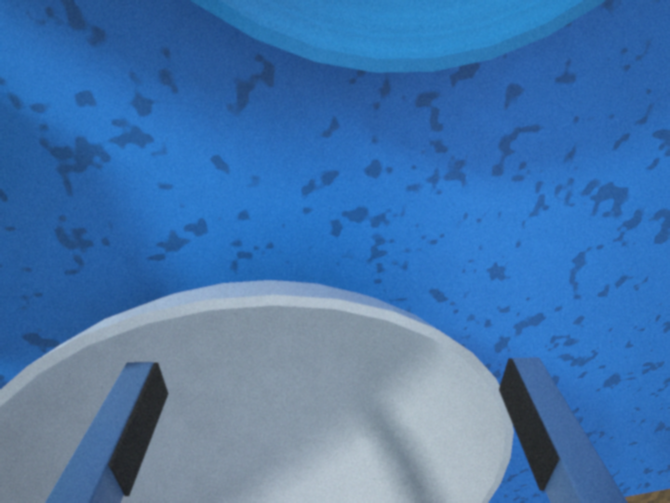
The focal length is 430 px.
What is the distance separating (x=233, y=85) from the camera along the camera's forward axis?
4.66 inches

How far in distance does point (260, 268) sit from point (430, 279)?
65mm

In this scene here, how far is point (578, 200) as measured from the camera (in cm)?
15.6

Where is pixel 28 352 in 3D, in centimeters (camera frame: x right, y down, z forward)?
(-11.1, 3.6, 15.3)

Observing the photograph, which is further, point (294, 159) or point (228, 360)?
point (228, 360)

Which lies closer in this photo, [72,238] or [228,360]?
[72,238]

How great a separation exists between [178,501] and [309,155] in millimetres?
160

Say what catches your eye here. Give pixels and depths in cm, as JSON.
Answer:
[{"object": "bowl", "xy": [270, 402], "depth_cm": 18.0}]

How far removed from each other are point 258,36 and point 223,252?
7.3 cm

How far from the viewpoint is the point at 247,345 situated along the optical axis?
0.162 meters

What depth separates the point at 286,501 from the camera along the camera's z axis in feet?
0.654

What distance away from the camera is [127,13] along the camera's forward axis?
4.18 inches

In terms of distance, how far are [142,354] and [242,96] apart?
0.095 m

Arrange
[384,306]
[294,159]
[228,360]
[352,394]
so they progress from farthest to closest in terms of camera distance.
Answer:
[352,394], [228,360], [294,159], [384,306]

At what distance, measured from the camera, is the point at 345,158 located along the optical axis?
134 mm

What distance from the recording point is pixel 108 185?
127 millimetres

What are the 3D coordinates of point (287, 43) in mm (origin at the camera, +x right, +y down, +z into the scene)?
(-11, -46, 94)

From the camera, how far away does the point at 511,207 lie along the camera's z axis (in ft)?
0.503
